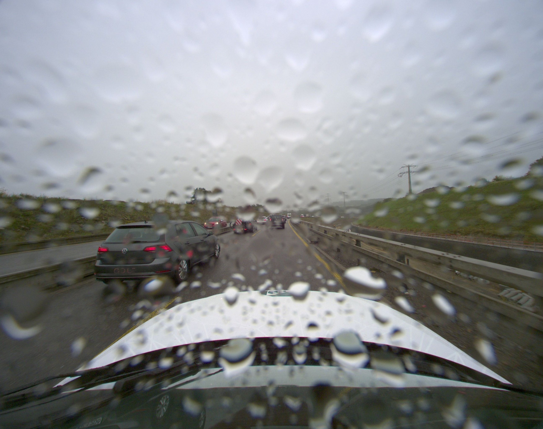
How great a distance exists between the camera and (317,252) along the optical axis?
797 centimetres

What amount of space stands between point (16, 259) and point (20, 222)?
520 inches

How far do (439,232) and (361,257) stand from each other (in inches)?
2775

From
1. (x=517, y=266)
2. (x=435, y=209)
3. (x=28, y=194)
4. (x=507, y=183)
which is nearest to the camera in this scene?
(x=28, y=194)

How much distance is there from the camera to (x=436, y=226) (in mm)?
62666

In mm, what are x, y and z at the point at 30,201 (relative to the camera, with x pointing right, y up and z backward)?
(-23267, 1142, -19274)

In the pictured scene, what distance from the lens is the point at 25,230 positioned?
1611 centimetres

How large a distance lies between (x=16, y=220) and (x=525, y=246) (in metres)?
67.9

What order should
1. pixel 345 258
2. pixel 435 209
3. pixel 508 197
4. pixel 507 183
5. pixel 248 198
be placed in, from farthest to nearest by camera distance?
pixel 435 209 → pixel 507 183 → pixel 508 197 → pixel 248 198 → pixel 345 258

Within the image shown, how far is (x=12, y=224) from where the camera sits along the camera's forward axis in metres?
16.0

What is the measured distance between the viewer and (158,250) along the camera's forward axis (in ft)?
13.1

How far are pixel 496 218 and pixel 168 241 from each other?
2683 inches

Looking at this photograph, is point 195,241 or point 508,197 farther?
point 508,197

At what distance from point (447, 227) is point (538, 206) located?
18.1 meters

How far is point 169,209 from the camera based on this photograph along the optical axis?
142 ft

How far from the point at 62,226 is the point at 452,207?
305 ft

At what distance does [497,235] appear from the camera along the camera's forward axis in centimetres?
4219

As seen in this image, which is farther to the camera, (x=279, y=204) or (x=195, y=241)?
(x=279, y=204)

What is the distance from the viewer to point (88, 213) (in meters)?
23.7

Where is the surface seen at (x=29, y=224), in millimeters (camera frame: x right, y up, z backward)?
(-20452, -875, -16901)

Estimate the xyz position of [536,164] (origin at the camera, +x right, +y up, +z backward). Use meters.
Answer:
(93.62, 17.24, -72.92)

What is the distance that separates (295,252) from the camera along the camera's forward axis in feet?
27.1
